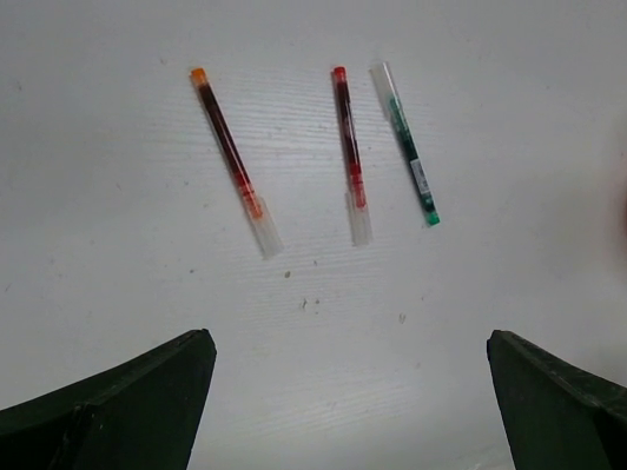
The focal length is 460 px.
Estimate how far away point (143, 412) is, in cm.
10.4
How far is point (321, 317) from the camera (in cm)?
37.4
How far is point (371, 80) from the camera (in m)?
0.38
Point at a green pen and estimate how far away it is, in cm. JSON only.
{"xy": [382, 75], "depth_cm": 38.5}
